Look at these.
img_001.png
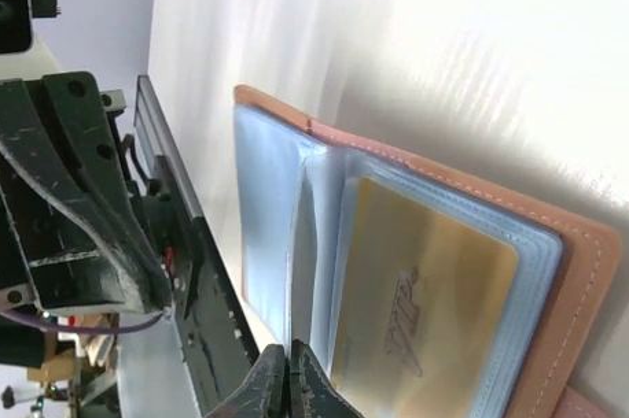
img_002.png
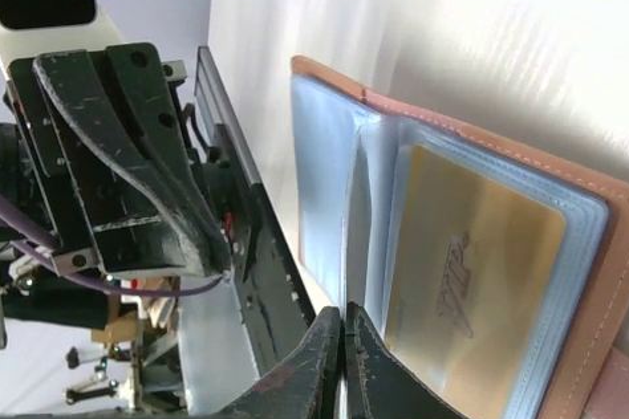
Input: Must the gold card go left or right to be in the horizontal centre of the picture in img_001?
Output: left
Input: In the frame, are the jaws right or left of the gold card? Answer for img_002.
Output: left
